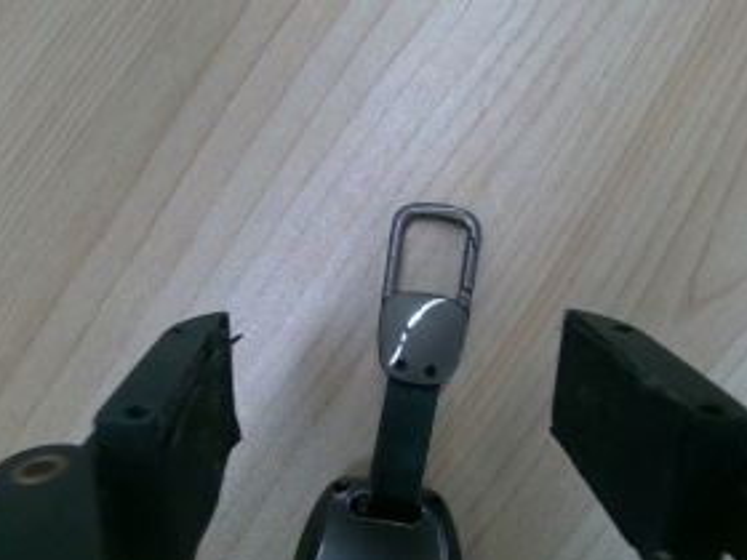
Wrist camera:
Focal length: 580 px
the metal key clip at column 425, row 318 aperture needed: 20mm.
real length of the metal key clip at column 425, row 318: 42mm.
range to the metal key clip at column 425, row 318: 133mm.
